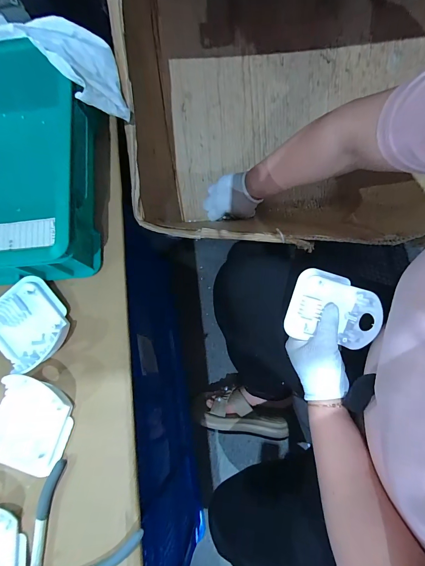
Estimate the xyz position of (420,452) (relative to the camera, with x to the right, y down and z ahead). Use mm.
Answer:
(153, 126, 193)

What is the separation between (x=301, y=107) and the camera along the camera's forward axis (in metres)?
0.622

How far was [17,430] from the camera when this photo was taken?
326mm

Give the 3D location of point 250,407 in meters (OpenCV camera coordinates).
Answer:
(0.101, 0.319, 0.706)

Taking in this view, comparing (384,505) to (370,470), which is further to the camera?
(370,470)

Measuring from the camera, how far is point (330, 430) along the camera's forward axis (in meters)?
0.313

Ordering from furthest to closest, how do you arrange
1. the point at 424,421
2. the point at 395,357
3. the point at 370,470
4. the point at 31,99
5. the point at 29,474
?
1. the point at 31,99
2. the point at 29,474
3. the point at 370,470
4. the point at 395,357
5. the point at 424,421

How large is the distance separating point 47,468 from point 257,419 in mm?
507

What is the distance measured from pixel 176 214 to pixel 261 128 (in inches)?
9.74

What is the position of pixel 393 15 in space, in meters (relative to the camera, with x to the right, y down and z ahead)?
(0.334, -0.480, 0.564)

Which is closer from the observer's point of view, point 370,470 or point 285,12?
point 370,470

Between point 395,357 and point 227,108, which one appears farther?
point 227,108

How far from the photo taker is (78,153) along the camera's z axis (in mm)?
379

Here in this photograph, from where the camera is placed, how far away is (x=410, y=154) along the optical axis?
0.935 ft

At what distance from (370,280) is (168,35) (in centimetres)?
68.6

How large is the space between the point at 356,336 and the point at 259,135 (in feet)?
1.549

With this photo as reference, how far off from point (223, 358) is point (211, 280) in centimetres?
23.2

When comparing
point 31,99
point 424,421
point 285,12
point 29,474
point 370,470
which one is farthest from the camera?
point 285,12

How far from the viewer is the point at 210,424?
2.291 ft

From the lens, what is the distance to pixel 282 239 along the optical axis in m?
0.454

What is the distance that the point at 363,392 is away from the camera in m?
0.290

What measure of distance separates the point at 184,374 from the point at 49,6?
2.169ft

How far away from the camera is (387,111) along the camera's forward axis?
30.0cm
